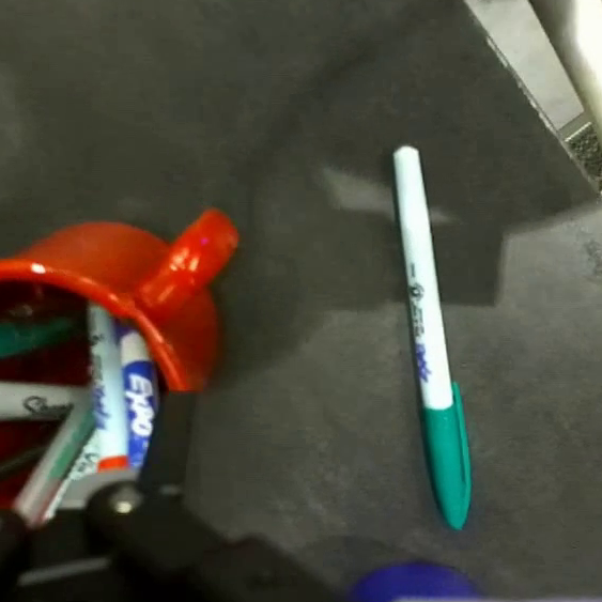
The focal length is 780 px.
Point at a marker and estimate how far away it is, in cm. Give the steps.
Pixel: (440, 392)
Endpoints: (401, 148), (459, 528)
Apparent size = √((459 - 401)² + (528 - 148)²) = 384 px
True size ≈ 14.7 cm
Depth = focal length × true size / apparent size = 780 × 14.7 / 384 = 29.9 cm
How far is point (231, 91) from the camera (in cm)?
26.6
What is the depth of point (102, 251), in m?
0.241
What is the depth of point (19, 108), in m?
0.275
